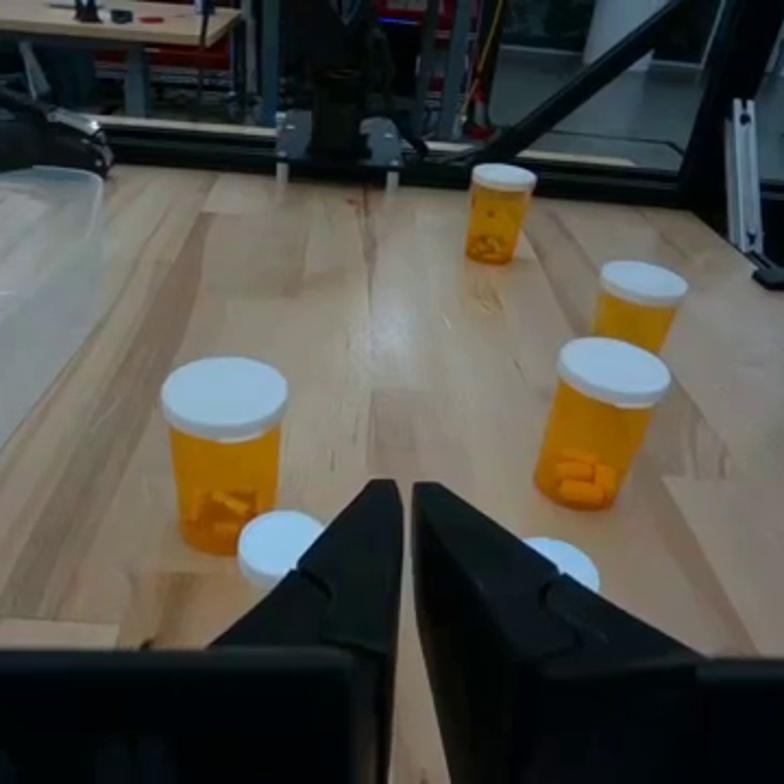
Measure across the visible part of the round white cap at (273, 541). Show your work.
Real span ~ 2.5 cm
Endpoints: (246, 578), (296, 512)
Span in the image = sqrt((296 - 246)**2 + (578 - 512)**2) = 83 px
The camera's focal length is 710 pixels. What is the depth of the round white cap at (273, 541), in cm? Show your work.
Depth = focal length * real span / span in the image = 710 * 2.5 / 83 = 21.4 cm
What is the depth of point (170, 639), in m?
0.250
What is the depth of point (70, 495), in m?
0.307
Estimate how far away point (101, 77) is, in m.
3.213
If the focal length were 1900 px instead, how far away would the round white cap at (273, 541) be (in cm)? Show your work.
Depth = focal length * real span / span in the image = 1900 * 2.5 / 83 = 57.2 cm
